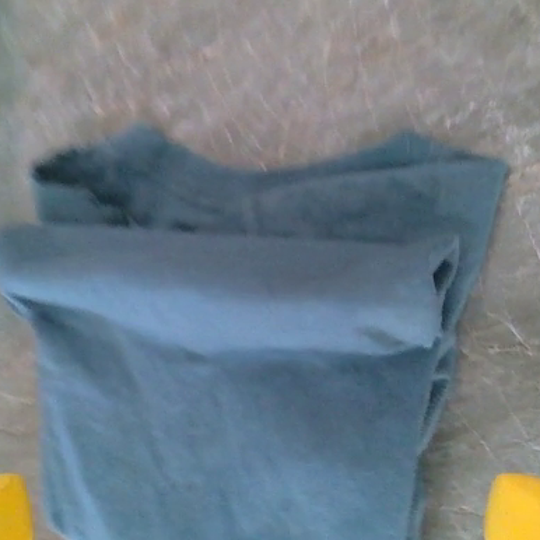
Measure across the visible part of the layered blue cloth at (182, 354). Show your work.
True span ≈ 20.5 cm
Endpoints: (30, 322), (439, 410)
Span in pixels = √((439 − 30)² + (410 − 322)²) = 418 px
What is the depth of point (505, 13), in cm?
21.0
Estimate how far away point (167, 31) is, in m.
0.30
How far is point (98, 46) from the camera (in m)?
0.33
